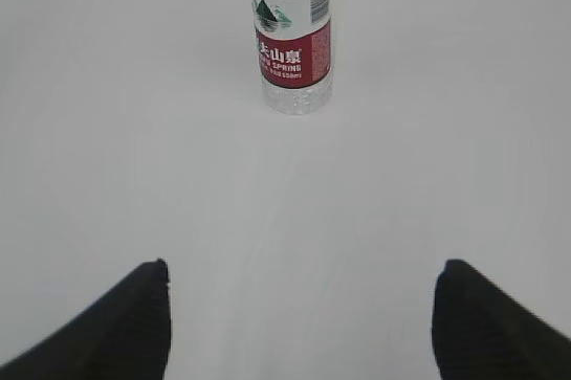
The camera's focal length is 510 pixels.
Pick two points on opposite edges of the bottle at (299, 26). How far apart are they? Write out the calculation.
Physical size ≈ 5.7 cm
Edge pixels: (255, 26), (330, 26)
Size in pixels = 330 - 255 = 75 px
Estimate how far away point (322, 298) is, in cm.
35.2
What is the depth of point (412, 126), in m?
0.448
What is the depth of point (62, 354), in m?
0.078
